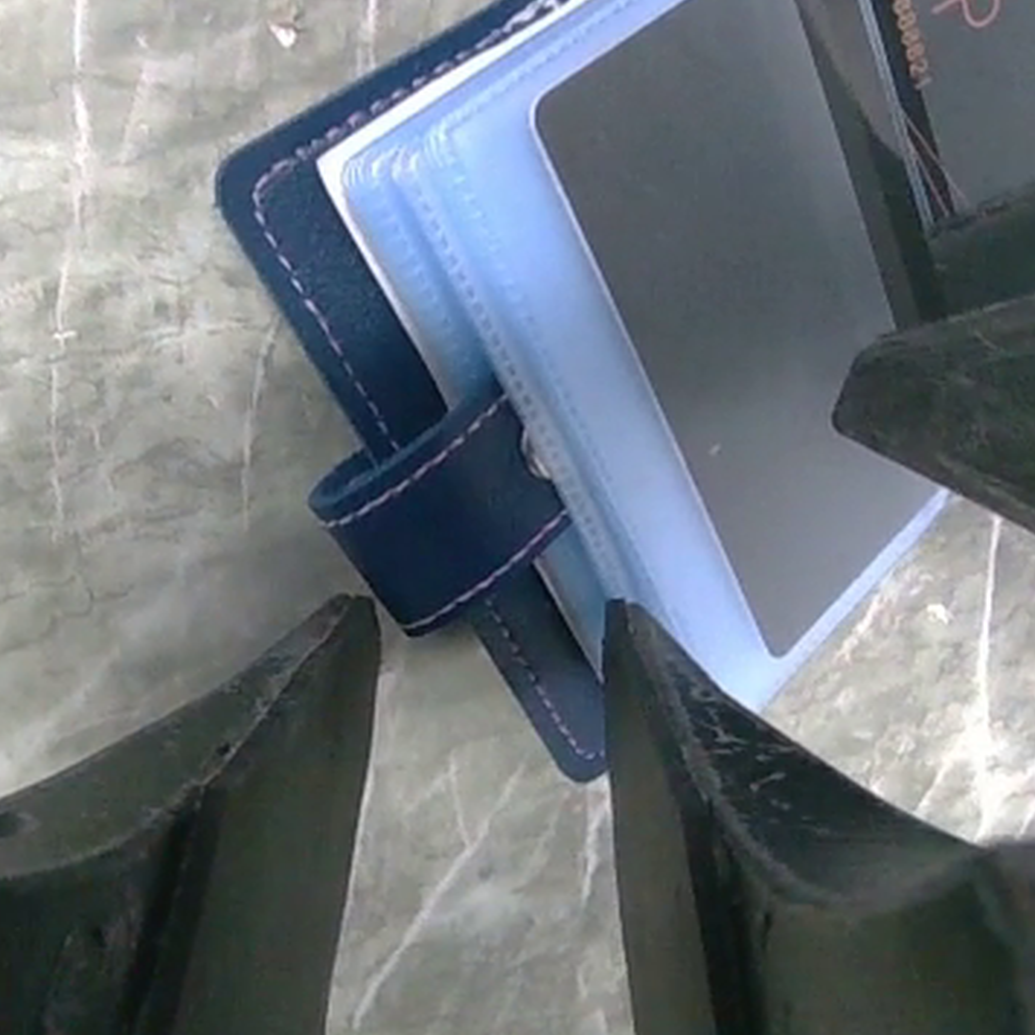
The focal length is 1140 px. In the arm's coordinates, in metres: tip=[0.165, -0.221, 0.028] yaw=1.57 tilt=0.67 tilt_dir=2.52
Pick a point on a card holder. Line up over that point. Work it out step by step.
Card holder: pixel (518, 486)
Where the gripper would land: (526, 621)
Gap right in the picture ≈ -0.004 m
Gap up in the picture ≈ 0.022 m
Picture right, in the arm's axes = (cos(yaw), sin(yaw)) = (cos(1.57), sin(1.57)) = (0.001, 1.000)
Picture up, in the arm's axes = (-sin(yaw), cos(yaw)) = (-1.000, 0.001)
Move = gap right × picture right + gap up × picture up = -0.004 × (0.001, 1.000) + 0.022 × (-1.000, 0.001) = (-0.022, -0.004) m
Goal = tip + move = (0.165, -0.221) + (-0.022, -0.004) = (0.143, -0.225) m
Distance to move = √((-0.022)² + (-0.004)²) = 0.022 m
Lined up to begin with (within 0.02 m)? 0.022 ≥ 0.02, so no
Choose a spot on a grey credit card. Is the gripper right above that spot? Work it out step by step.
Grey credit card: pixel (719, 158)
Where the gripper would land: (526, 621)
Gap right in the picture ≈ 0.024 m
Gap up in the picture ≈ 0.060 m
Picture right, in the arm's axes = (cos(yaw), sin(yaw)) = (cos(1.57), sin(1.57)) = (0.001, 1.000)
Picture up, in the arm's axes = (-sin(yaw), cos(yaw)) = (-1.000, 0.001)
Move = gap right × picture right + gap up × picture up = 0.024 × (0.001, 1.000) + 0.060 × (-1.000, 0.001) = (-0.060, 0.024) m
Goal = tip + move = (0.165, -0.221) + (-0.060, 0.024) = (0.105, -0.197) m
Distance to move = √((-0.060)² + 0.024²) = 0.065 m
Lined up (within 0.02 m)? 0.065 ≥ 0.02, so no
